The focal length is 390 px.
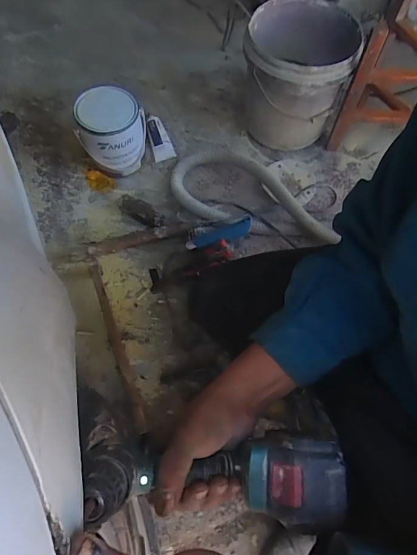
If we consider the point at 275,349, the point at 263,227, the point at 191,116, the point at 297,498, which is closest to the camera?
the point at 297,498

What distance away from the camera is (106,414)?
523 millimetres

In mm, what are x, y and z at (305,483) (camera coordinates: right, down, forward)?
(84, 179, 342)

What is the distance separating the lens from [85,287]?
0.892 m

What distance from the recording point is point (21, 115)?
1102mm

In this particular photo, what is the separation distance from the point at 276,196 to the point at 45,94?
0.756m

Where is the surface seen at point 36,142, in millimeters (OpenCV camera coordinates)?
(-466, -365, 1065)

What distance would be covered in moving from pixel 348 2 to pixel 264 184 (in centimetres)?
74.4

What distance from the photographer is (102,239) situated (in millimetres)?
943

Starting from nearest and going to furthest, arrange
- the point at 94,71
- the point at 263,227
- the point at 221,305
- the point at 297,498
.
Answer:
the point at 297,498
the point at 221,305
the point at 263,227
the point at 94,71

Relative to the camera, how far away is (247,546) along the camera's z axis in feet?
2.286

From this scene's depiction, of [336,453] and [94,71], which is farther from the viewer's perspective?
[94,71]

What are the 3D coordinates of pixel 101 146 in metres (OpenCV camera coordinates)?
(-0.247, -0.304, 0.907)

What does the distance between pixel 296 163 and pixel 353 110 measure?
0.179 m

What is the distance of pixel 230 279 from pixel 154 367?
11.18 inches

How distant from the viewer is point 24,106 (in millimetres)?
1123

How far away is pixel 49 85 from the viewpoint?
1159 mm

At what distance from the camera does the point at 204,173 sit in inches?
40.26

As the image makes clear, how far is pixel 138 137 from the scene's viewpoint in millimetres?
949

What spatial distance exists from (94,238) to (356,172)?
2.260 feet

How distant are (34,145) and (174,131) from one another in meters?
0.377

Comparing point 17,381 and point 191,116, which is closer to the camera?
point 17,381

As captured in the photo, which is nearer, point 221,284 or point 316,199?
point 221,284
